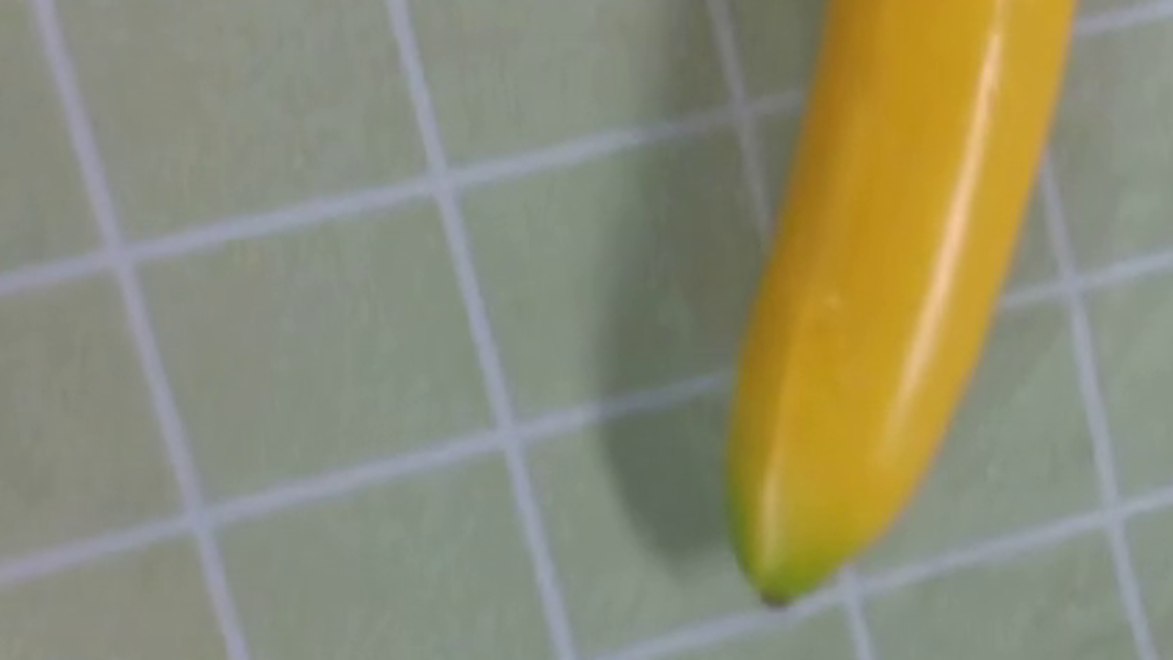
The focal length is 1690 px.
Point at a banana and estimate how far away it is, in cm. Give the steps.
Pixel: (943, 59)
Opposite edges: (793, 173), (1024, 211)
Size in pixels = √((1024 - 793)² + (211 - 173)²) = 234 px
Real size ≈ 3.4 cm
Depth = focal length · real size / size in pixels = 1690 · 3.4 / 234 = 24.6 cm
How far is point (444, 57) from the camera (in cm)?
26.0
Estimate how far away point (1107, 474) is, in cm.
29.1
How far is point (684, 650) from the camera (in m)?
0.28
